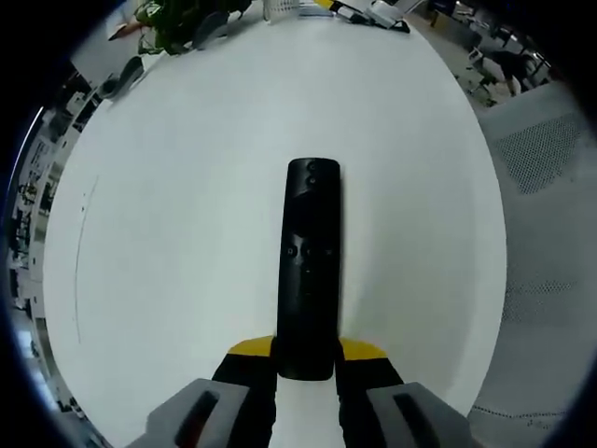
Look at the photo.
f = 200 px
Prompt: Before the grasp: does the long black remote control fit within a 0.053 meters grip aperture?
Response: Yes

